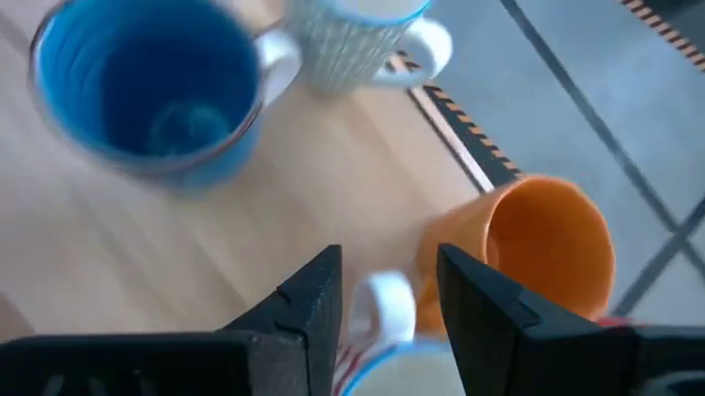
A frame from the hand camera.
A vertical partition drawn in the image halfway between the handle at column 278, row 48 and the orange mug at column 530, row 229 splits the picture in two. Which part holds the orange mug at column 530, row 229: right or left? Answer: right
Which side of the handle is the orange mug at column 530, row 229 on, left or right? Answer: right
